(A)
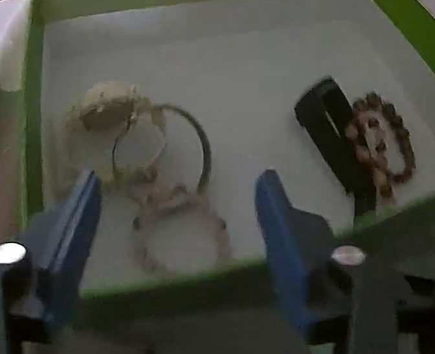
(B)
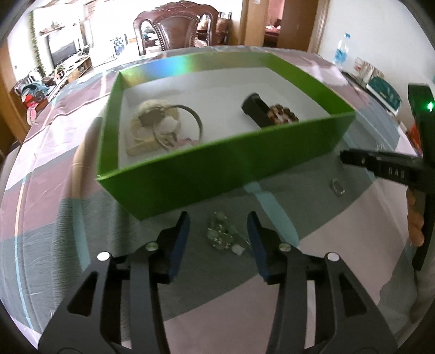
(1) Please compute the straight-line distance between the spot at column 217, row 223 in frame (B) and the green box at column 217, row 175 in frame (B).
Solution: 4.5 cm
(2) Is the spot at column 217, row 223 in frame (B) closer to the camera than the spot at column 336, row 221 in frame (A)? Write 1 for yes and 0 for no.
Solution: 1
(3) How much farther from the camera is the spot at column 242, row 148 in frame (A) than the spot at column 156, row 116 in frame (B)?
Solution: 7.5 cm
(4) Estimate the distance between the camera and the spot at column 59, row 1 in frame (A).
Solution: 23.8 cm
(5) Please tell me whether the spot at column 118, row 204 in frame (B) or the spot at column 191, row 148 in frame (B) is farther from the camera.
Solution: The spot at column 118, row 204 in frame (B)
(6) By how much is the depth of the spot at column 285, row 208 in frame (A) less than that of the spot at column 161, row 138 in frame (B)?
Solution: 6.9 cm
